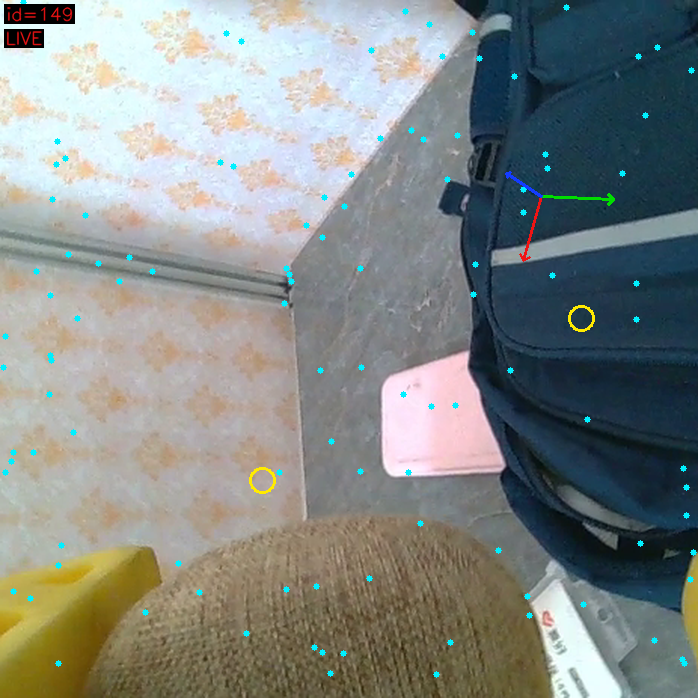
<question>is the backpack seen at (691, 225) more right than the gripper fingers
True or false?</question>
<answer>True.</answer>
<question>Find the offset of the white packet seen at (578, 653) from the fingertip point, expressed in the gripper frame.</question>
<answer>Right by 3.7 inches; down by 9.8 inches; forward by 6.8 inches.</answer>
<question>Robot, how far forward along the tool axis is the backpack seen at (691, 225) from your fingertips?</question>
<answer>~6.5 inches.</answer>
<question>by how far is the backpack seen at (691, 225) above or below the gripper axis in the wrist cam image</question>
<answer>Up by 0.7 inches.</answer>
